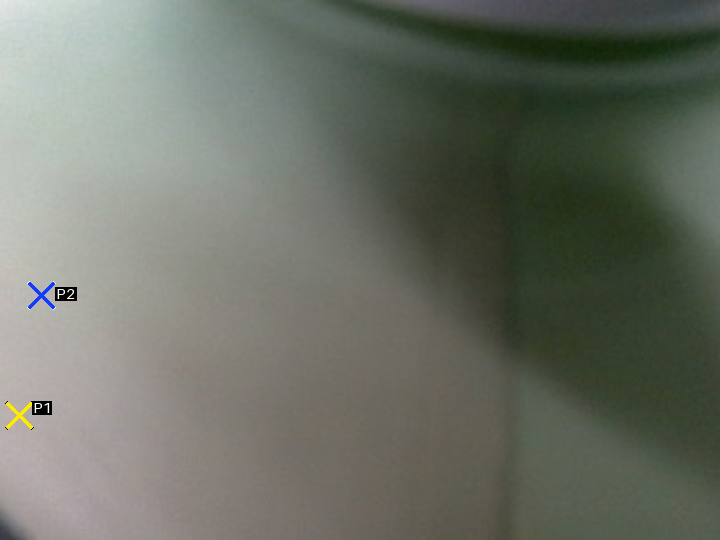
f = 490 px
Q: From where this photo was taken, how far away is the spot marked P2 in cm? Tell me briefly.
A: About 22.2 cm.
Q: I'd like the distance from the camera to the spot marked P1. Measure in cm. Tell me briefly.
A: It's roughly 19.4 cm from the lens.
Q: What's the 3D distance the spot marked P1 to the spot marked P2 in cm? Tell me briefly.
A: Somewhere around 5.6 cm.
